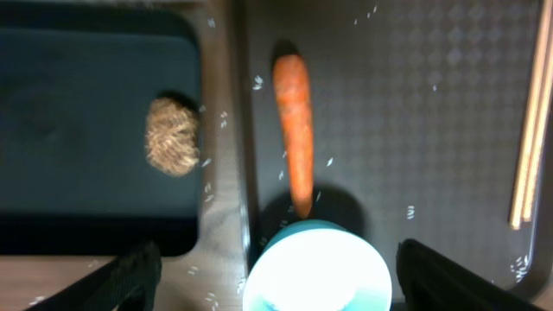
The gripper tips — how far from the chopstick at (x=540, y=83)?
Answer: The chopstick at (x=540, y=83) is 29.7 cm away.
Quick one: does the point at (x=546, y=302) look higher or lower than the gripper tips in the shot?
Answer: The point at (x=546, y=302) is lower in the shot.
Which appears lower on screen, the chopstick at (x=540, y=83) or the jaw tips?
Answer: In the image, the jaw tips appear lower than the chopstick at (x=540, y=83).
